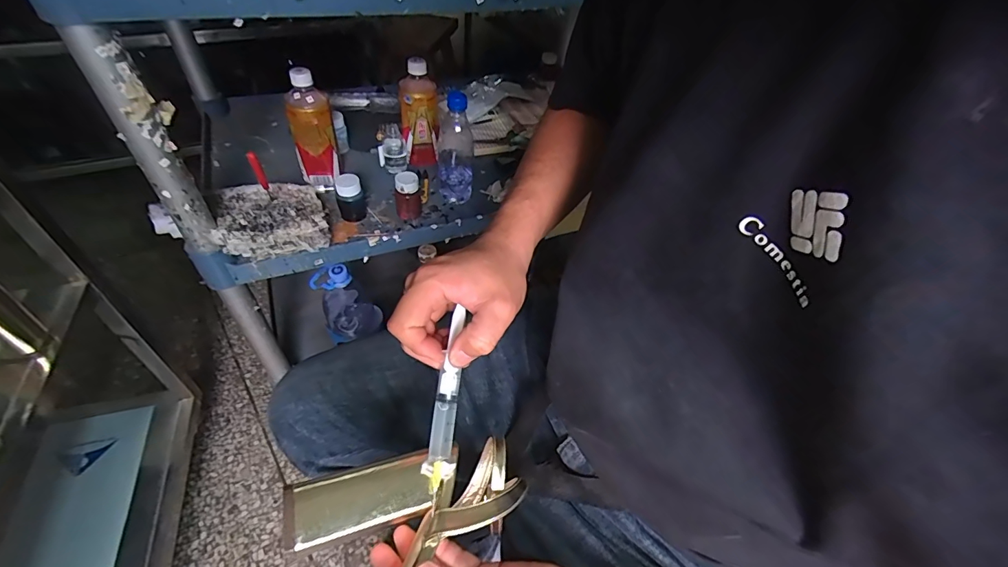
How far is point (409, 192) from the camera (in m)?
0.676
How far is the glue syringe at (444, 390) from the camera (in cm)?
33.5
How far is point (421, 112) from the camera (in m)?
0.731
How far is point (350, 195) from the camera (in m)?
0.661
